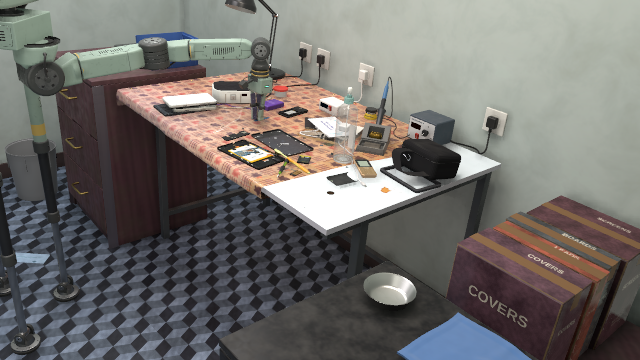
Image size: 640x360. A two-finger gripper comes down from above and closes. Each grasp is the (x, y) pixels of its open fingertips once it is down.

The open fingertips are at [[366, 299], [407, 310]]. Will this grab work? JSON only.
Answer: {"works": true}

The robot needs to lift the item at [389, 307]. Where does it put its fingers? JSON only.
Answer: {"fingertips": [[365, 304], [407, 310]]}

